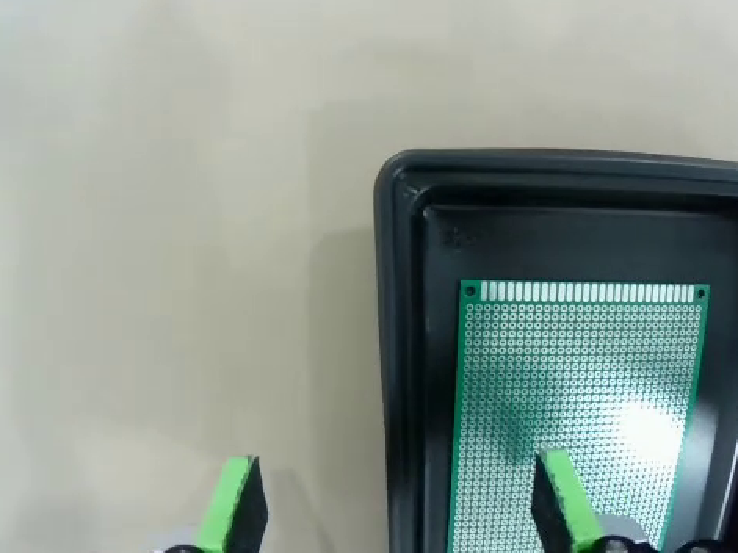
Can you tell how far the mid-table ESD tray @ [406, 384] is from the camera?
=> The depth is 13.1 centimeters.
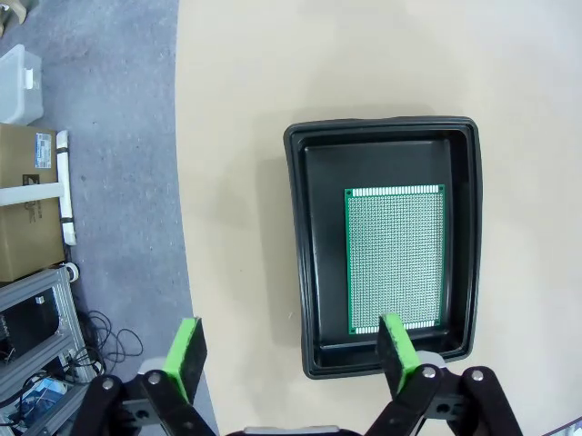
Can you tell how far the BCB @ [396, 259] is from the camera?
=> The depth is 24.7 centimeters.
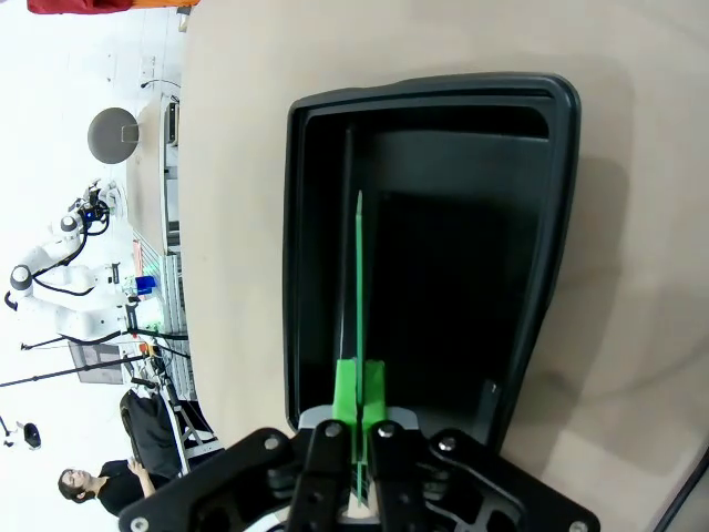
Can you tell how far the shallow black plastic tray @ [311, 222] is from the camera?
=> The depth is 19.9 centimeters.
